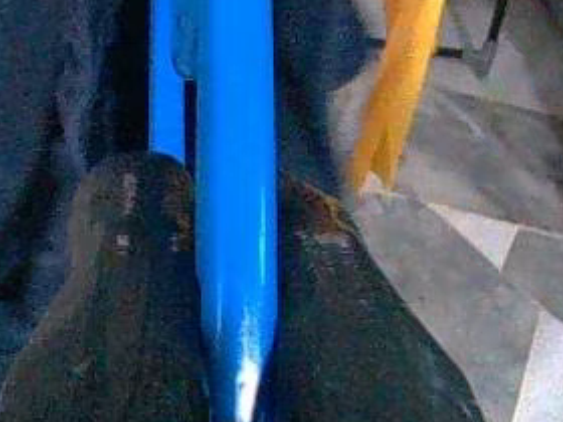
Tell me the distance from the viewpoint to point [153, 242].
The depth is 0.074 meters.
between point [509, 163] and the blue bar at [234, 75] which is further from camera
Looks like point [509, 163].
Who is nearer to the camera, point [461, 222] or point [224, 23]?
Point [224, 23], I think.
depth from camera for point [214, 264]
It's 0.069 meters away.
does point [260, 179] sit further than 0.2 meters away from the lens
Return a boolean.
False
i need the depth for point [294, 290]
Its depth is about 0.072 meters.
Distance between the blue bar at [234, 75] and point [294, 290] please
~0.021 meters
